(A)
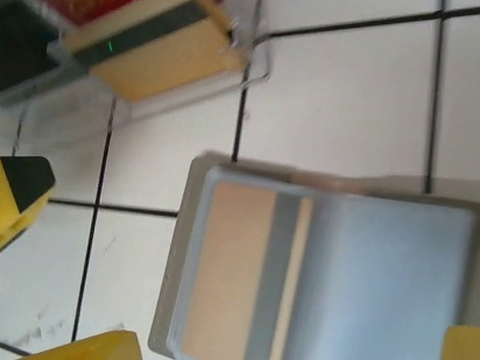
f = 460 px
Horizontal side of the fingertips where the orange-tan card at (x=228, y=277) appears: left
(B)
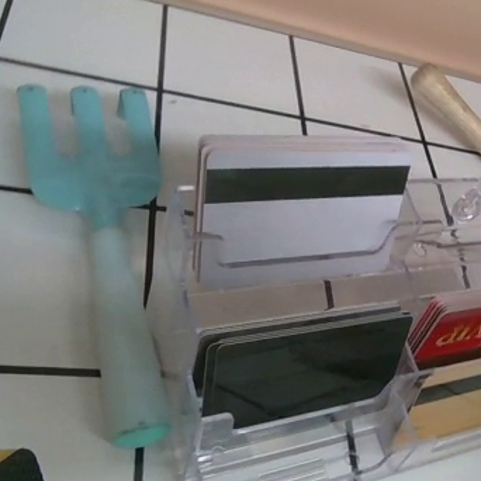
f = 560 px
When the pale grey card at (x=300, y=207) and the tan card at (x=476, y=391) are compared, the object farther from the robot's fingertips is the tan card.
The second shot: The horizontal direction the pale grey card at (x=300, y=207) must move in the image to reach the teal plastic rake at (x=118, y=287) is left.
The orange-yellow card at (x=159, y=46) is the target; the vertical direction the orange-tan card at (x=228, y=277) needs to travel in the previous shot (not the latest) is up.
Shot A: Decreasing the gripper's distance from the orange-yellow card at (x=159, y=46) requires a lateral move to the left.
